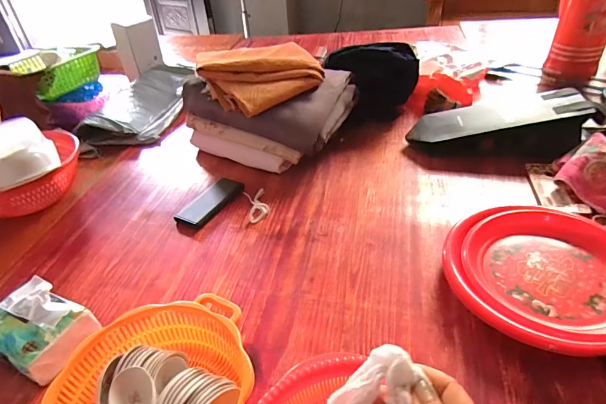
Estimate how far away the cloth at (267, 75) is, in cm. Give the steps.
Endpoints: (206, 86), (324, 73)
Actual size: about 26.0 cm
Size in pixels = sqrt((324 - 206)^2 + (86 - 73)^2) = 119 px
Focal length: about 390 px
Depth = focal length * actual size / size in pixels = 390 * 26.0 / 119 = 85.2 cm
